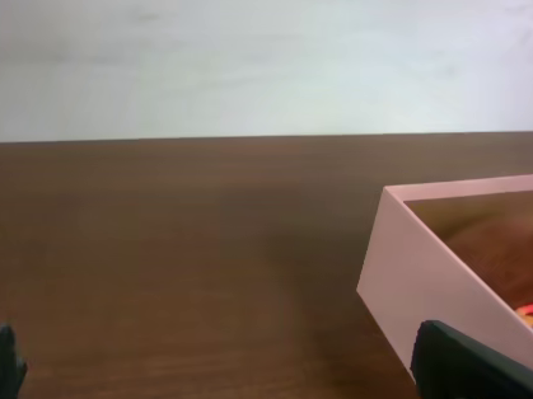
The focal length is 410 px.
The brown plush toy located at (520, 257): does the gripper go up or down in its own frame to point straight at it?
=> Down.
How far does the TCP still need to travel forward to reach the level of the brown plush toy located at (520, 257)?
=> Approx. 163 millimetres.
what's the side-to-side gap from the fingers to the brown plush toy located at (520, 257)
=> Right: 205 millimetres.
